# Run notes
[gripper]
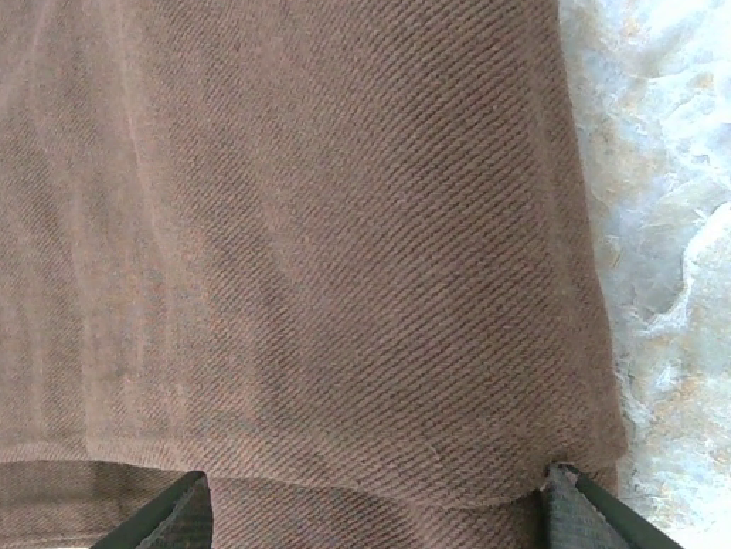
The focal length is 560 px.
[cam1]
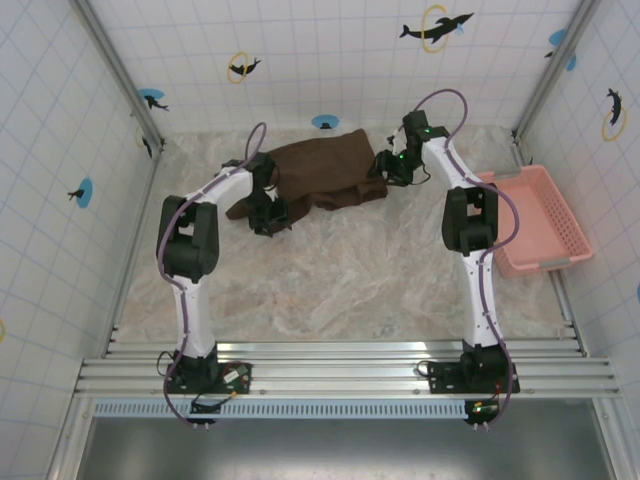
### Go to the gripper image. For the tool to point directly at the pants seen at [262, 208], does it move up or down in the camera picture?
up

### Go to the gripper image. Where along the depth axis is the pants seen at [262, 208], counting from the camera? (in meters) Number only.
0.12

